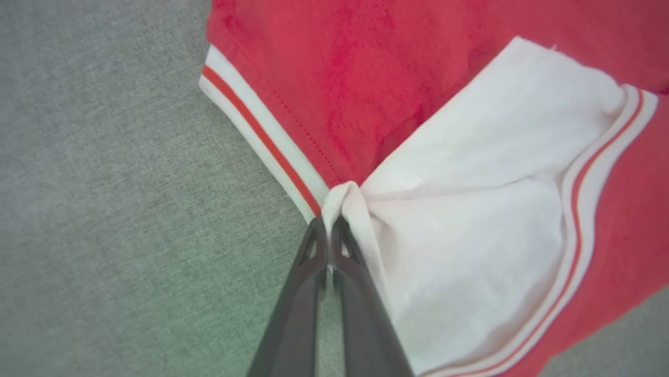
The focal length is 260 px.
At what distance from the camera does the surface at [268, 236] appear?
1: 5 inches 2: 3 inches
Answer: 1: 5 inches
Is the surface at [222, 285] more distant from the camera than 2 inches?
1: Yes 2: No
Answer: 1: Yes
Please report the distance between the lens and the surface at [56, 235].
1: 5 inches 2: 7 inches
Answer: 1: 5 inches
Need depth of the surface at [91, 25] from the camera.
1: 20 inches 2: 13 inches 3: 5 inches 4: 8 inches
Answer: 3: 5 inches
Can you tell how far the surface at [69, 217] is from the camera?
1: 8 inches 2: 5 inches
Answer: 2: 5 inches
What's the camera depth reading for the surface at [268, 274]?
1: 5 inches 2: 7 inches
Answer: 1: 5 inches
